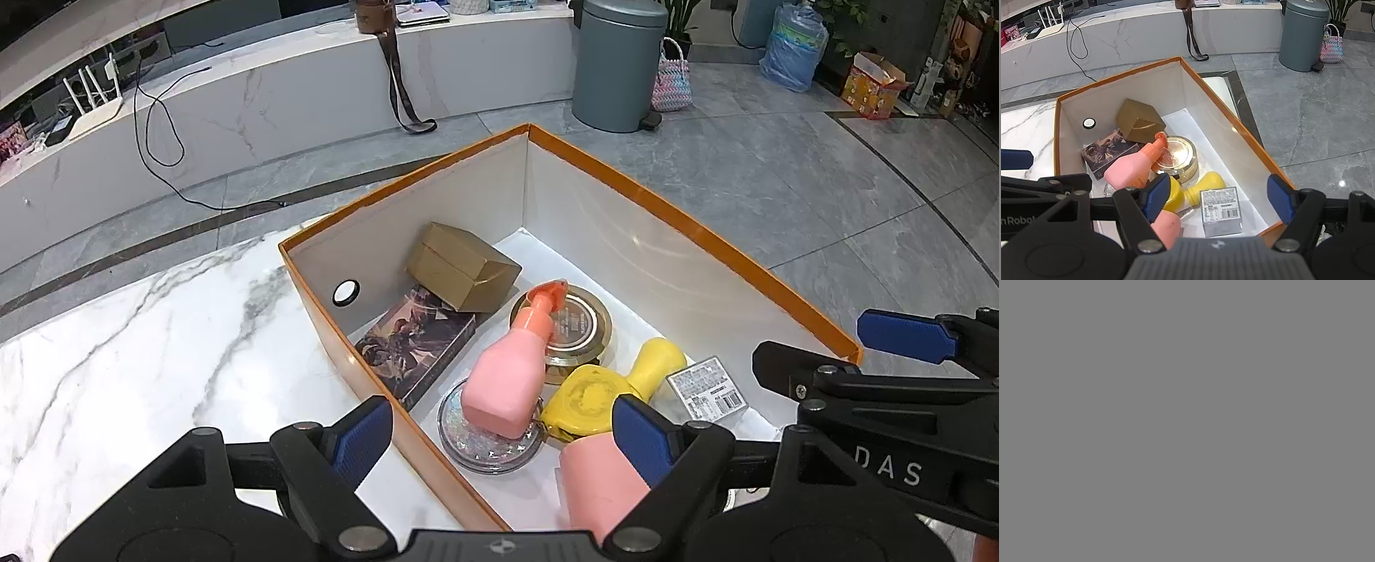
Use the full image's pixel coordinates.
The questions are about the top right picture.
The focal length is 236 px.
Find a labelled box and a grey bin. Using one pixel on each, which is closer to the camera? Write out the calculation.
Labelled box: at (1222, 211), depth ≈ 26.2 cm
Grey bin: at (1303, 34), depth ≈ 115.4 cm
Compare the depths: 26.2 < 115.4
Closer: labelled box
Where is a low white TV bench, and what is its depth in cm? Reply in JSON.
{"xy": [1129, 31], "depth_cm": 122.2}
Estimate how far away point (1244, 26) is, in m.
1.304
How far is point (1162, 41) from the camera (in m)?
1.301
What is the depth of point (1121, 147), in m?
0.348
